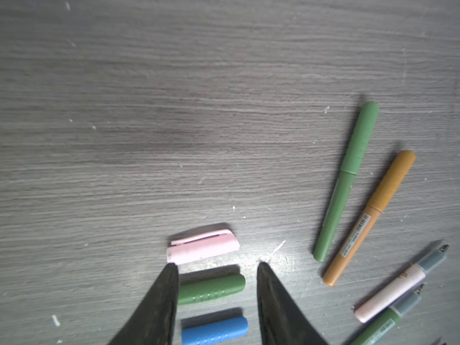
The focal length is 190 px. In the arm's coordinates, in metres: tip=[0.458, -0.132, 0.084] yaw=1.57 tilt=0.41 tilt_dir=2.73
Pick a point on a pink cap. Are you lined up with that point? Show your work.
Pink cap: at (202, 246)
Where the gripper would land: (199, 222)
Error right in the picture ~ 0.002 m
Error up in the picture ~ -0.016 m
Picture right, in the arm's axes = (cos(yaw), sin(yaw)) = (cos(1.57), sin(1.57)) = (0.001, 1.000)
Picture up, in the arm's axes = (-sin(yaw), cos(yaw)) = (-1.000, 0.001)
Move = error right * picture right + error up * picture up = 0.002 * (0.001, 1.000) + (-0.016) * (-1.000, 0.001) = (0.016, 0.002) m
New position = tip + move = (0.458, -0.132) + (0.016, 0.002) = (0.474, -0.130) m
Distance to move = sqrt(0.016**2 + 0.002**2) = 0.016 m
Lined up (within 0.02 m)? 0.016 < 0.02, so yes
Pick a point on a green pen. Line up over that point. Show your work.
Green pen: at (345, 182)
Where the gripper would land: (199, 222)
Error right in the picture ~ 0.127 m
Error up in the picture ~ 0.029 m
Picture right, in the arm's axes = (cos(yaw), sin(yaw)) = (cos(1.57), sin(1.57)) = (0.001, 1.000)
Picture up, in the arm's axes = (-sin(yaw), cos(yaw)) = (-1.000, 0.001)
Move = error right * picture right + error up * picture up = 0.127 * (0.001, 1.000) + 0.029 * (-1.000, 0.001) = (-0.029, 0.127) m
New position = tip + move = (0.458, -0.132) + (-0.029, 0.127) = (0.429, -0.005) m
Distance to move = sqrt((-0.029)**2 + 0.127**2) = 0.130 m
Already lined up (within 0.02 m)? 0.130 >= 0.02, so no
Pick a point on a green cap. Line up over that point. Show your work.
Green cap: at (211, 289)
Where the gripper would land: (199, 222)
Error right in the picture ~ 0.009 m
Error up in the picture ~ -0.053 m
Picture right, in the arm's axes = (cos(yaw), sin(yaw)) = (cos(1.57), sin(1.57)) = (0.001, 1.000)
Picture up, in the arm's axes = (-sin(yaw), cos(yaw)) = (-1.000, 0.001)
Move = error right * picture right + error up * picture up = 0.009 * (0.001, 1.000) + (-0.053) * (-1.000, 0.001) = (0.053, 0.009) m
New position = tip + move = (0.458, -0.132) + (0.053, 0.009) = (0.511, -0.123) m
Distance to move = sqrt(0.053**2 + 0.009**2) = 0.054 m
Already lined up (within 0.02 m)? 0.054 >= 0.02, so no
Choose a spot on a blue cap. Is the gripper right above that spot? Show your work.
Blue cap: at (214, 330)
Where the gripper would land: (199, 222)
Error right in the picture ~ 0.012 m
Error up in the picture ~ -0.090 m
Picture right, in the arm's axes = (cos(yaw), sin(yaw)) = (cos(1.57), sin(1.57)) = (0.001, 1.000)
Picture up, in the arm's axes = (-sin(yaw), cos(yaw)) = (-1.000, 0.001)
Move = error right * picture right + error up * picture up = 0.012 * (0.001, 1.000) + (-0.090) * (-1.000, 0.001) = (0.090, 0.012) m
New position = tip + move = (0.458, -0.132) + (0.090, 0.012) = (0.548, -0.120) m
Distance to move = sqrt(0.090**2 + 0.012**2) = 0.091 m
Lined up (within 0.02 m)? 0.091 >= 0.02, so no
